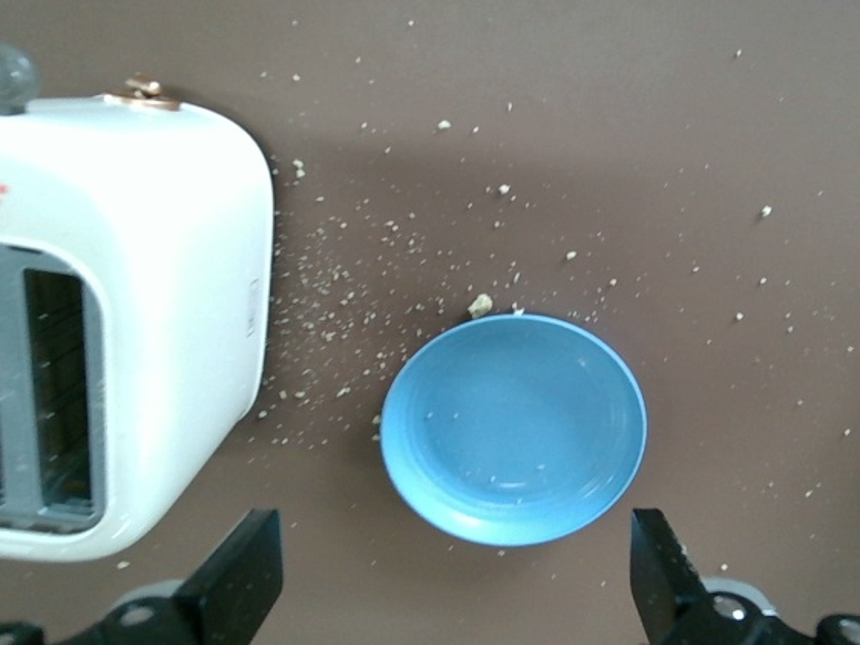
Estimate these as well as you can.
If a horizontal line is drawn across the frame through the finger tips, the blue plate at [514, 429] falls above it.
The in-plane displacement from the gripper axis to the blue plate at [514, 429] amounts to 0.024 meters right and 0.065 meters down.
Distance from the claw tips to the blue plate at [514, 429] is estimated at 0.298 meters.
